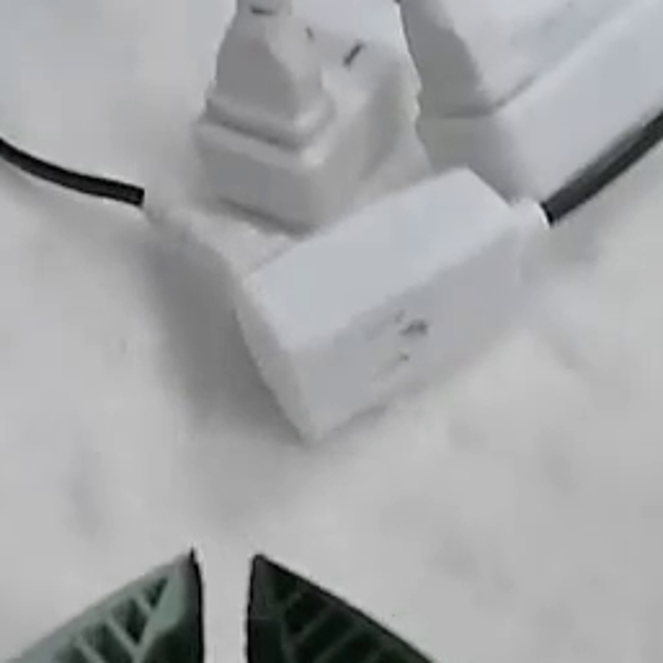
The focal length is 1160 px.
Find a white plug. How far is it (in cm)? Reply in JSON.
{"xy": [305, 109], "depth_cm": 23.2}
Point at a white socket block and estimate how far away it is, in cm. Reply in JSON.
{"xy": [408, 285], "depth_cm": 21.1}
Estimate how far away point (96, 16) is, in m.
0.294
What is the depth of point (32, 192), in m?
0.268
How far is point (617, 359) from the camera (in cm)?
21.1
